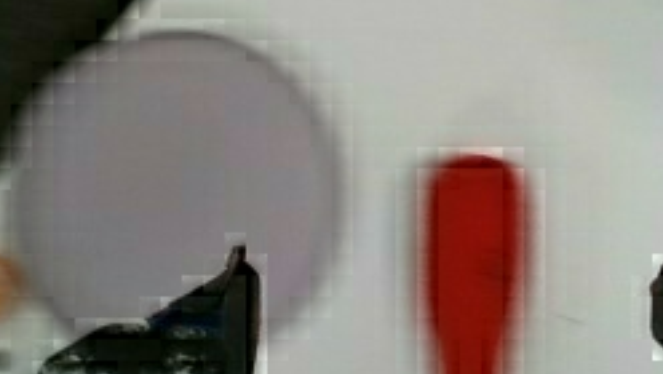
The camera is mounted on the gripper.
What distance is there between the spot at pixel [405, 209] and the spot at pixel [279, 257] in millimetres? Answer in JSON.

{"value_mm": 89}

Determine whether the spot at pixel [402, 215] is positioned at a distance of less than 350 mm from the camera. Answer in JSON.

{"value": false}

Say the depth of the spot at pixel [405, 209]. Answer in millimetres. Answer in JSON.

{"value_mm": 550}

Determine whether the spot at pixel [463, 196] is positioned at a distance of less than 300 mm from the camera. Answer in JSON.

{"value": false}

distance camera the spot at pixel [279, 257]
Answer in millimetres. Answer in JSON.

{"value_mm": 538}

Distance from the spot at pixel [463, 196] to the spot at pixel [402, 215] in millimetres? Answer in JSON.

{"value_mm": 43}

